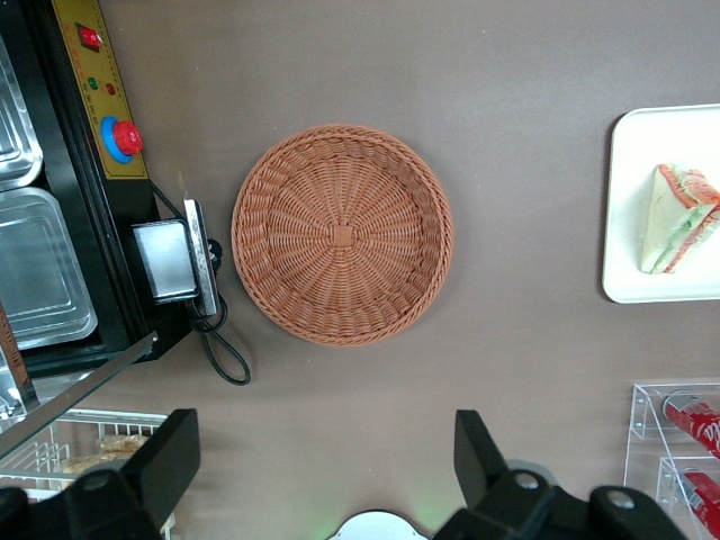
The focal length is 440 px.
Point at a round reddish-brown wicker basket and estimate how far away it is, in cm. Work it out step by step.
Pixel: (343, 235)
Opposite edges: (232, 235), (451, 235)
Apparent size = 451 − 232 = 219 px
Real size ≈ 28.8 cm
Distance from the camera = focal length × real size ÷ apparent size = 440 × 28.8 ÷ 219 = 57.9 cm
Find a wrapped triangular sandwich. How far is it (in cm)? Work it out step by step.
Pixel: (678, 219)
Opposite edges: (675, 267), (691, 170)
Apparent size = √((691 − 675)² + (267 − 170)²) = 98 px
Real size ≈ 12.8 cm
Distance from the camera = focal length × real size ÷ apparent size = 440 × 12.8 ÷ 98 = 57.5 cm
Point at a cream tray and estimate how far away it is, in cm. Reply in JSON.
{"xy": [629, 203], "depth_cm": 59.9}
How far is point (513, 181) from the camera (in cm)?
60.0
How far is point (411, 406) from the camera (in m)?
0.684
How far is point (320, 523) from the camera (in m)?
0.740
